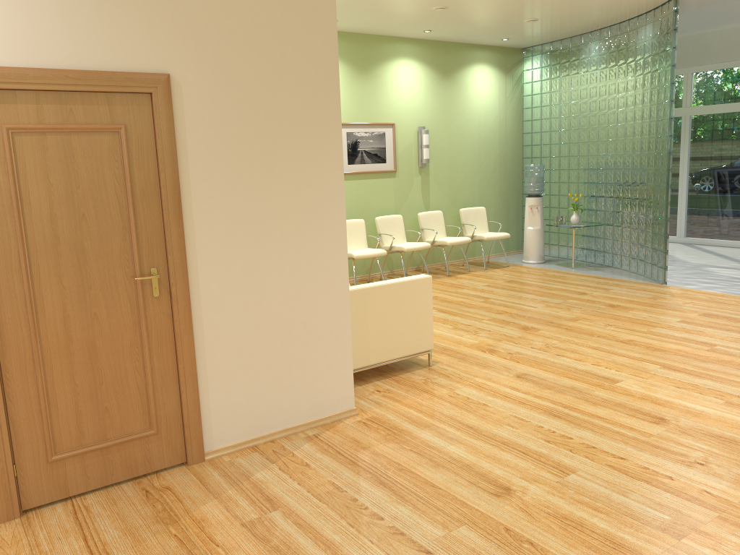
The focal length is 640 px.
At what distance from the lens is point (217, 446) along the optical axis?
12.1 feet

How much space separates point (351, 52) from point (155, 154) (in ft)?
19.2

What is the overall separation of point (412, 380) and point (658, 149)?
16.6 ft

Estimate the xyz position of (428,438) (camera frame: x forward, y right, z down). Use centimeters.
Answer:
(383, 35, 96)

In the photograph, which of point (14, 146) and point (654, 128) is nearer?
point (14, 146)

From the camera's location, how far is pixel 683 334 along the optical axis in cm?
574

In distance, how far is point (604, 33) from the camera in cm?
896

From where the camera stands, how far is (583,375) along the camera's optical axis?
15.8 feet

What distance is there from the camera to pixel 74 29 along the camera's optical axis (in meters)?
3.01

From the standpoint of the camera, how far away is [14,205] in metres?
2.96

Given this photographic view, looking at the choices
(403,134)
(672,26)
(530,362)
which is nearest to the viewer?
(530,362)

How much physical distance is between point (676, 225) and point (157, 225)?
1046 centimetres

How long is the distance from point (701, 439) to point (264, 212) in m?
2.82

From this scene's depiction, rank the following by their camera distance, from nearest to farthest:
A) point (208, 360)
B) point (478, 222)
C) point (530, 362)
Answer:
point (208, 360)
point (530, 362)
point (478, 222)

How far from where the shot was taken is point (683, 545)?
8.83ft

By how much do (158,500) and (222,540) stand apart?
554mm

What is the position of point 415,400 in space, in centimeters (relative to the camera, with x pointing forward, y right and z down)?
(443, 31, 85)

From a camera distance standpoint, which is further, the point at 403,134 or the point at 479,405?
the point at 403,134

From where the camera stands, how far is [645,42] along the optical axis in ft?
26.7

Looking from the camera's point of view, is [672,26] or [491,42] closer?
[672,26]

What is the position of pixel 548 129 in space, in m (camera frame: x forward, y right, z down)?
(10.17, 2.84, -2.34)

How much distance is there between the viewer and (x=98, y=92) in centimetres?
311

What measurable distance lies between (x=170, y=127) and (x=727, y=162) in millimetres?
10118
